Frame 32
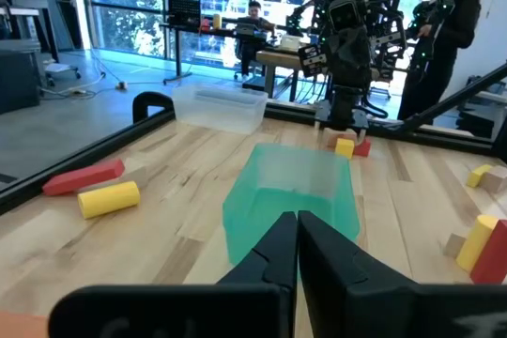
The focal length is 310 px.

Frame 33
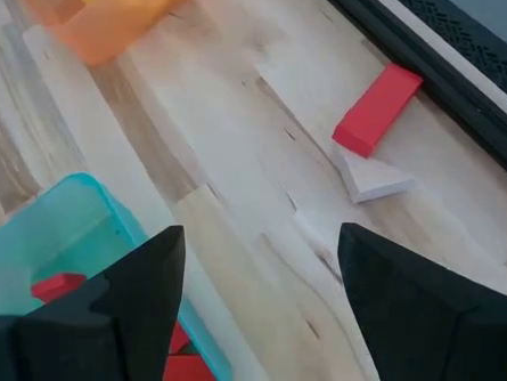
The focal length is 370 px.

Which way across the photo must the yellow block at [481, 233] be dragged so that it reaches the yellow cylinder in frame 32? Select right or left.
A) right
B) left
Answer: B)
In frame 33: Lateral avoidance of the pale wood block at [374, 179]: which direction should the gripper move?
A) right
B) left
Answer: B)
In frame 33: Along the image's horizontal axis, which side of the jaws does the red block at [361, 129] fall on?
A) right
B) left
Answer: A)
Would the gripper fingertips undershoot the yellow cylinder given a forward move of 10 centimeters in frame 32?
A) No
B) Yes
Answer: B)
